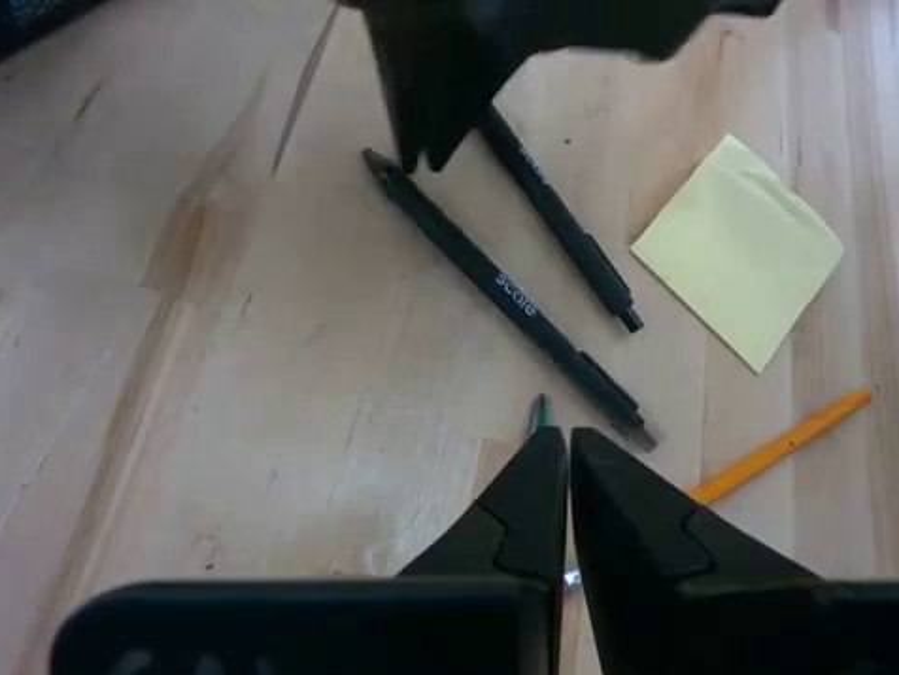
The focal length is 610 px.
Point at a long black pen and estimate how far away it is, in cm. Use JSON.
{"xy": [576, 365], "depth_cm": 21.7}
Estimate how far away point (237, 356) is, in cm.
17.9
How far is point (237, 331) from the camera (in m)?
0.18
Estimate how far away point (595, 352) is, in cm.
22.9
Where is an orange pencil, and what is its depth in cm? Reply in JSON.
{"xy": [762, 460], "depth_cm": 24.1}
